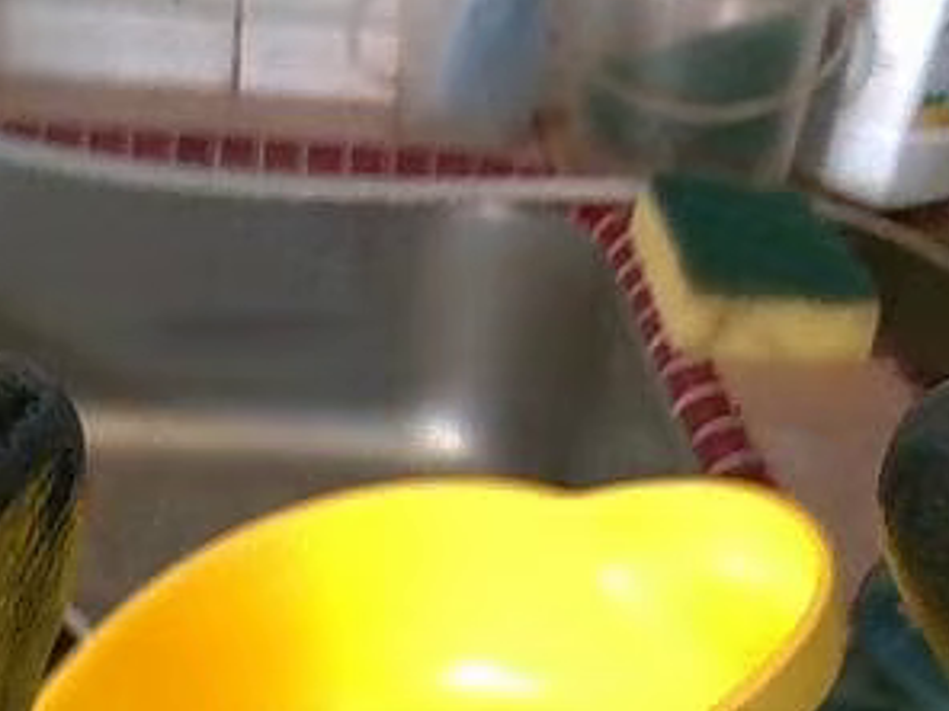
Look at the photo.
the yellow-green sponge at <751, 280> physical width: 7 centimetres
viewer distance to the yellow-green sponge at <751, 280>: 43 centimetres
